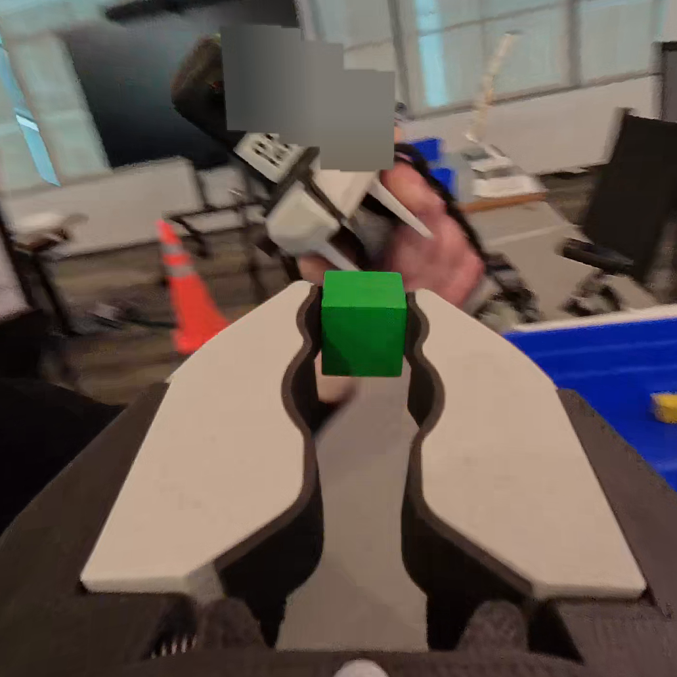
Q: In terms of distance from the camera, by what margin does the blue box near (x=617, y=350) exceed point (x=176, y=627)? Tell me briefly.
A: About 45.5 cm.
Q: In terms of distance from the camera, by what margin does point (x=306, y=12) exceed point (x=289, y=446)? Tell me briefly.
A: About 453.1 cm.
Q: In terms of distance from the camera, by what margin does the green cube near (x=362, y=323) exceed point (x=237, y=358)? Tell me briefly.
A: About 2.2 cm.
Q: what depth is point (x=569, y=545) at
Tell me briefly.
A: 6.8 cm or so.
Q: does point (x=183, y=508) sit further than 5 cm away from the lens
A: Yes
